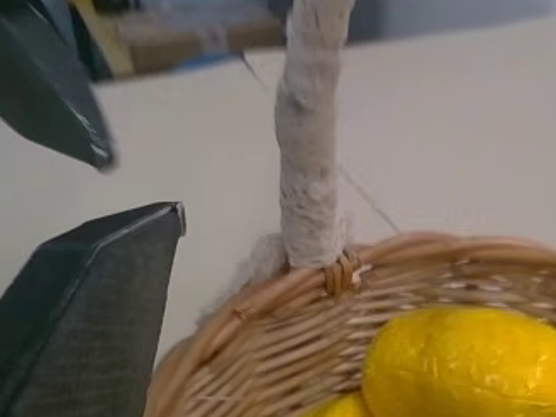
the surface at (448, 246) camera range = 9.2 inches
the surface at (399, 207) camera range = 18.1 inches
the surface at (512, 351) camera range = 7.9 inches
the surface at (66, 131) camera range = 5.5 inches
